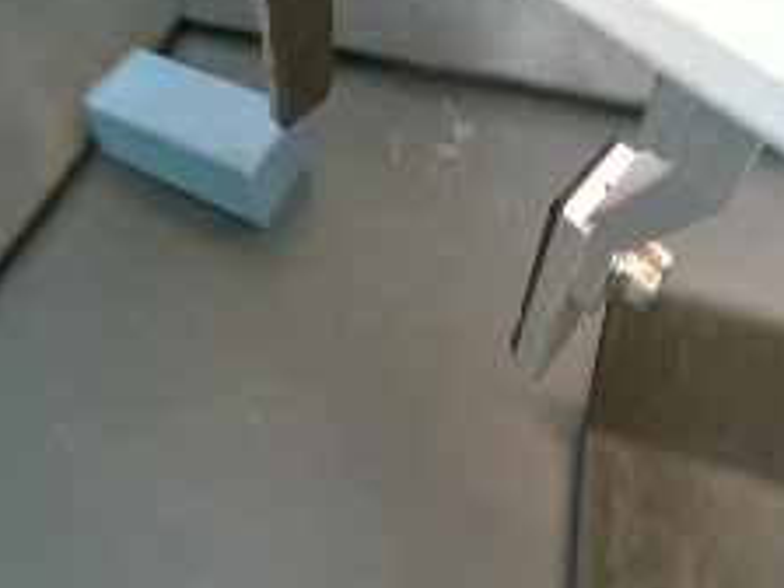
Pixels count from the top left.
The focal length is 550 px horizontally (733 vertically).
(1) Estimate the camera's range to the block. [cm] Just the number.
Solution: 24.5
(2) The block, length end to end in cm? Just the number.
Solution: 10.7
